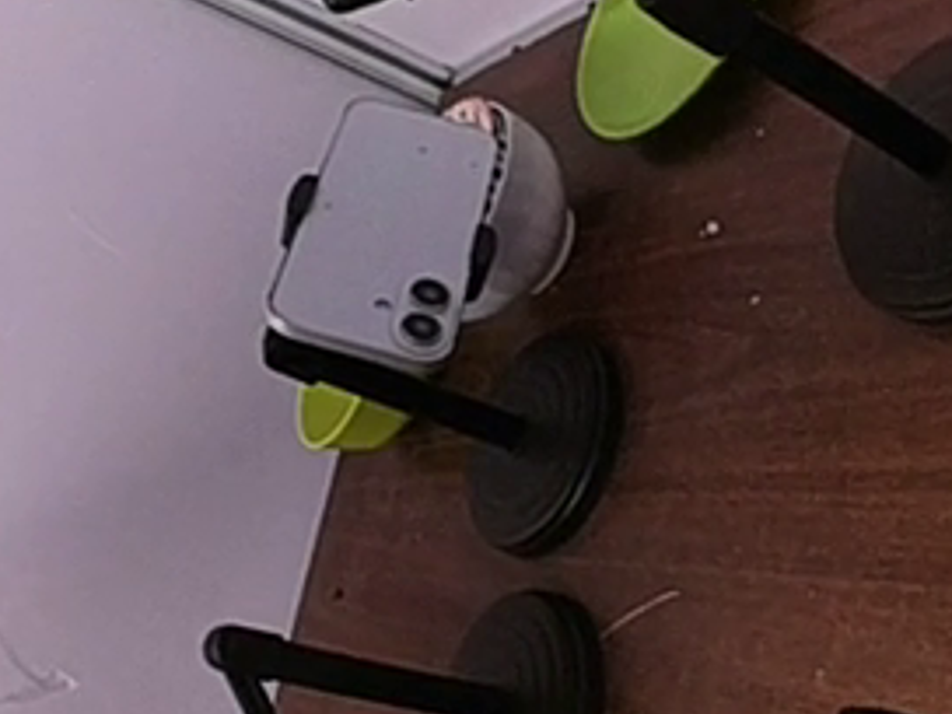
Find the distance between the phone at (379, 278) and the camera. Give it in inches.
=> Roughly 17.8 in.
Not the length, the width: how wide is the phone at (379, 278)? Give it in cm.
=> Roughly 7.7 cm.
